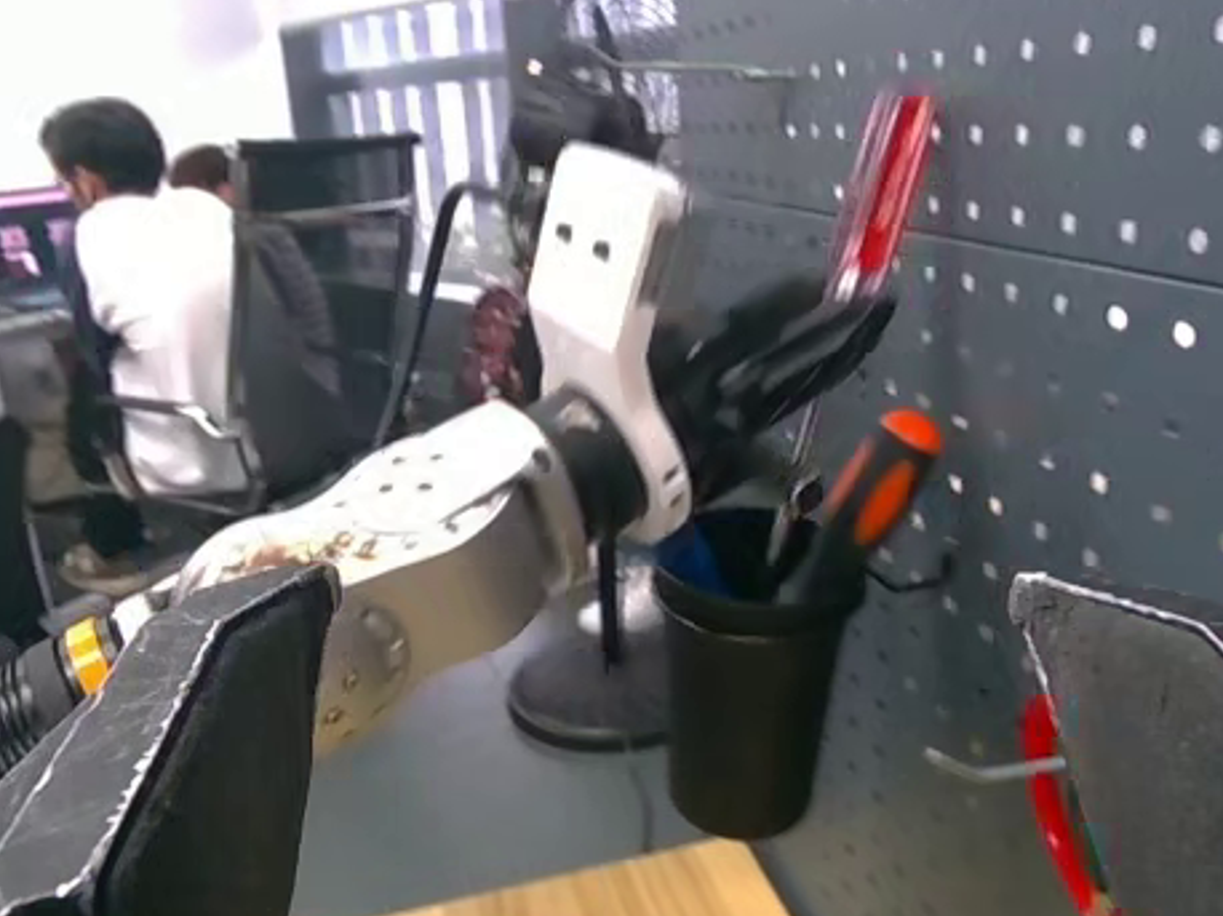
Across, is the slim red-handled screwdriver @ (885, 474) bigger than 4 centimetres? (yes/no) No.
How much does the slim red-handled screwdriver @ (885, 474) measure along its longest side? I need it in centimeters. Approx. 7.5 centimetres.
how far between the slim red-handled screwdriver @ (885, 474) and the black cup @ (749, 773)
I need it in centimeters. Approx. 12.0 centimetres.
